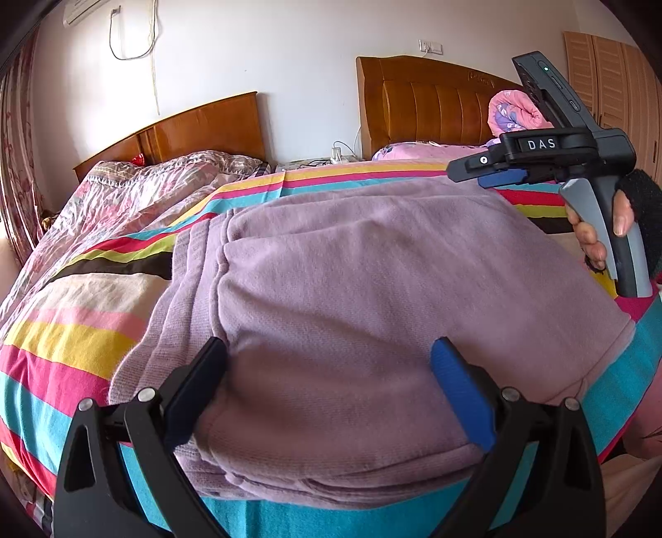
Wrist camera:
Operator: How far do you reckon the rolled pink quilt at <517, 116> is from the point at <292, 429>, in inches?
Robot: Best guess: 69.3 in.
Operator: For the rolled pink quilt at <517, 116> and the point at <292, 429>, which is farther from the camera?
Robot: The farther one is the rolled pink quilt at <517, 116>.
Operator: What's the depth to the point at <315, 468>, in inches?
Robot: Looks like 2.7 in.
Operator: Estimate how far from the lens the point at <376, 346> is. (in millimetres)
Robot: Roughly 111 mm from the viewpoint.
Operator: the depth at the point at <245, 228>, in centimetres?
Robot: Somewhere near 17.4 cm.
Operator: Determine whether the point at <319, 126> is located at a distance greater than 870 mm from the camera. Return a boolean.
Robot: True
